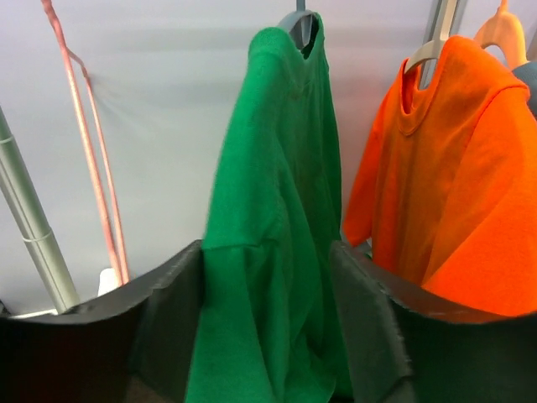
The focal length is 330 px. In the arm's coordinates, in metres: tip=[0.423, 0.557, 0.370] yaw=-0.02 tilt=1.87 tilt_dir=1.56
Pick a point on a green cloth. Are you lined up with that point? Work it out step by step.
Green cloth: pixel (269, 342)
Where the gripper would land if it went straight down: (268, 247)
Error right in the image ~ 0.001 m
Error up in the image ~ -0.025 m
Image right, in the arm's axes = (cos(yaw), sin(yaw)) = (cos(-0.02), sin(-0.02)) = (1.000, -0.020)
Image up, in the arm's axes = (-sin(yaw), cos(yaw)) = (0.020, 1.000)
Move = error right * image right + error up * image up = 0.001 * (1.000, -0.020) + (-0.025) * (0.020, 1.000) = (0.001, -0.025) m
Target = tip + move = (0.423, 0.557) + (0.001, -0.025) = (0.424, 0.532) m
Distance to move = sqrt(0.001**2 + (-0.025)**2) = 0.025 m
Lined up (within 0.02 m)? 0.025 >= 0.02, so no
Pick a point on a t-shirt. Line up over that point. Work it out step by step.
T-shirt: pixel (445, 195)
Where the gripper would land if it went straight down: (268, 247)
Error right in the image ~ 0.109 m
Error up in the image ~ 0.057 m
Image right, in the arm's axes = (cos(yaw), sin(yaw)) = (cos(-0.02), sin(-0.02)) = (1.000, -0.020)
Image up, in the arm's axes = (-sin(yaw), cos(yaw)) = (0.020, 1.000)
Move = error right * image right + error up * image up = 0.109 * (1.000, -0.020) + 0.057 * (0.020, 1.000) = (0.110, 0.055) m
Target = tip + move = (0.423, 0.557) + (0.110, 0.055) = (0.533, 0.612) m
Distance to move = sqrt(0.110**2 + 0.055**2) = 0.123 m
Lined up to begin with (within 0.02 m)? 0.123 >= 0.02, so no
